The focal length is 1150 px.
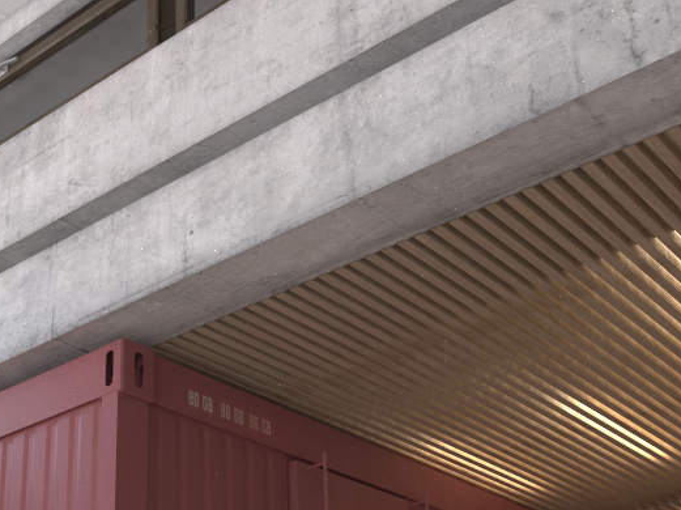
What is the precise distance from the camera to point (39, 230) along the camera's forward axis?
4.96 meters

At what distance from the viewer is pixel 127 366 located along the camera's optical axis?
445 cm

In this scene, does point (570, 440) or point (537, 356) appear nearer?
point (537, 356)

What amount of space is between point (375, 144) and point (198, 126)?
36.8 inches

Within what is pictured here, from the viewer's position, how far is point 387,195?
3.81 metres

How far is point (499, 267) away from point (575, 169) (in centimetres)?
62

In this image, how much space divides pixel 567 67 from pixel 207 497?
227cm

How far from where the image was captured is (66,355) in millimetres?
4746

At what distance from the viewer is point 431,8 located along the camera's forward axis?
3.92 meters

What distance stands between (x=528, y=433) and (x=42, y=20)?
3119 mm

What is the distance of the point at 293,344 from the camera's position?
481 centimetres

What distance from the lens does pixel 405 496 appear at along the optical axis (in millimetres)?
5770

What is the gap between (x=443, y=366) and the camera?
5045mm

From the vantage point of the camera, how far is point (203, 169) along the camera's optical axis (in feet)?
14.4

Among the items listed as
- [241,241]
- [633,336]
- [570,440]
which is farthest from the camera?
[570,440]

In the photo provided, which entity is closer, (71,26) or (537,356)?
(537,356)

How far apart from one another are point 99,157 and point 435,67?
168 centimetres

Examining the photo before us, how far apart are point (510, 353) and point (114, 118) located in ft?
6.39

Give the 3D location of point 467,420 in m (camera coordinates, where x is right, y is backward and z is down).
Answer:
(0.63, -5.66, 0.82)

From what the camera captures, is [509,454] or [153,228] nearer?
[153,228]

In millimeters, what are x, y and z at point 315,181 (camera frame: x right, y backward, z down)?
(-84, -3971, -245)

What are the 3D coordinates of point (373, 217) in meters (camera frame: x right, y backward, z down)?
(0.11, -3.92, -0.12)

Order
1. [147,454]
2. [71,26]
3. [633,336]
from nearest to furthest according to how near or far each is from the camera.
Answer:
1. [147,454]
2. [633,336]
3. [71,26]
